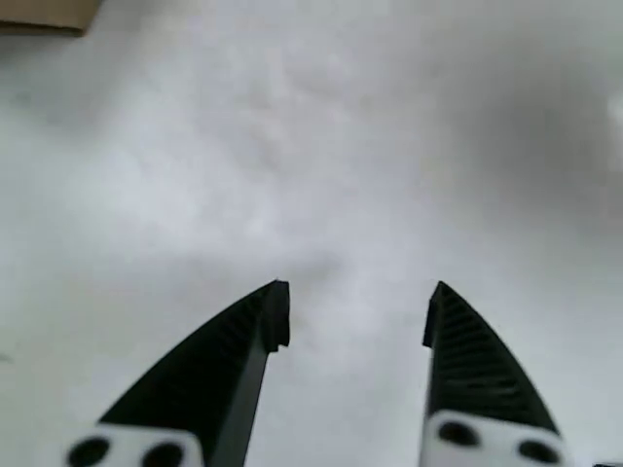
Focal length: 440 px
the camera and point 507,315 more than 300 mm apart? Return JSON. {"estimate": false}
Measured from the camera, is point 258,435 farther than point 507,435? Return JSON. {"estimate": true}
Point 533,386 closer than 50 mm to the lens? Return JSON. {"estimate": false}
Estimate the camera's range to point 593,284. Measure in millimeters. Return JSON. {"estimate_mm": 162}
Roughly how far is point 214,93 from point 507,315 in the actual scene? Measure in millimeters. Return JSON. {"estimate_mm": 134}
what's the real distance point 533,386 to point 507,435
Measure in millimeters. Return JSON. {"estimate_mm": 18}
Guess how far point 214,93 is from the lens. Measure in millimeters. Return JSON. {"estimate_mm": 144}
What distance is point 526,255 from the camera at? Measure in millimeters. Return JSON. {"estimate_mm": 159}
